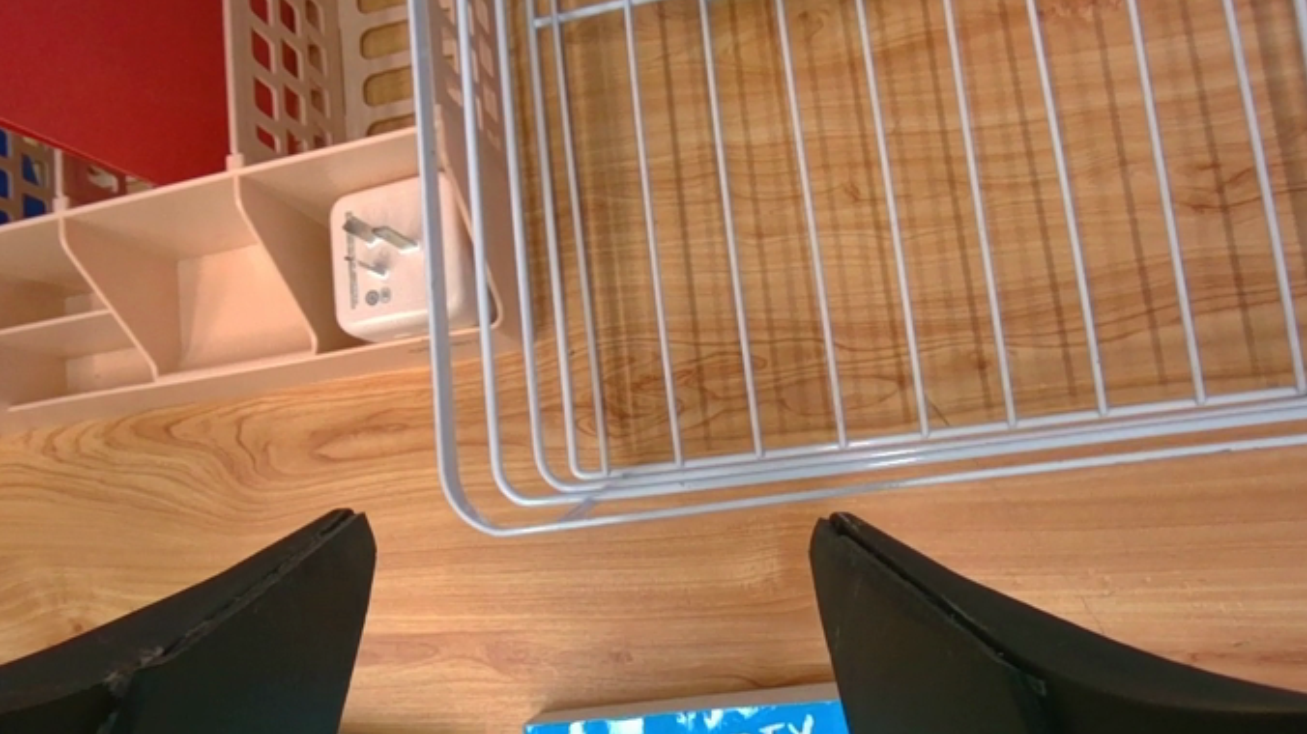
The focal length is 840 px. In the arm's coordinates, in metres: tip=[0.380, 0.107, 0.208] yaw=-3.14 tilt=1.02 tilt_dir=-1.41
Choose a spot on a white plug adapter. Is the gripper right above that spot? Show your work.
White plug adapter: pixel (379, 244)
Spot straight below the gripper: (711, 530)
Gap right in the image: about -0.116 m
Gap up in the image: about 0.108 m
Image right, in the arm's axes = (cos(yaw), sin(yaw)) = (cos(-3.14), sin(-3.14)) = (-1.000, -0.002)
Image up, in the arm's axes = (-sin(yaw), cos(yaw)) = (0.002, -1.000)
Move = gap right * image right + gap up * image up = -0.116 * (-1.000, -0.002) + 0.108 * (0.002, -1.000) = (0.116, -0.108) m
New position = tip + move = (0.380, 0.107) + (0.116, -0.108) = (0.496, -0.001) m
Length of the move = sqrt(0.116^2 + (-0.108)^2) = 0.158 m
Lined up (within 0.02 m)? 0.158 >= 0.02, so no
